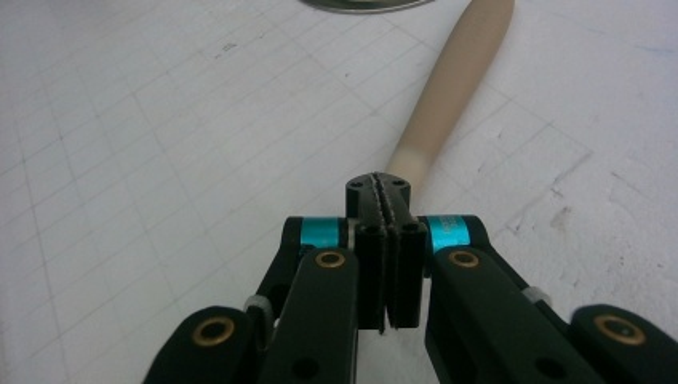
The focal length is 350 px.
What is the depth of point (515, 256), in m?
0.122
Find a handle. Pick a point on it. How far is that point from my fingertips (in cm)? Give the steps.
Where the fingertips would meet: pixel (366, 218), depth ~ 11.2 cm
Handle: pixel (448, 104), depth ~ 14.8 cm
Ahead = object depth - fingertip depth = 14.8 - 11.2 = 3.6 cm
Right of the fingertips ~ 3.8 cm
Down from the fingertips ~ -4.6 cm
Total distance = sqrt(ahead**2 + right**2 + down**2) = sqrt(3.6**2 + 3.8**2 + (-4.6)**2) = 7.0 cm
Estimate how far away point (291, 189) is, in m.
0.155
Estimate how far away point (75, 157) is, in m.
0.188
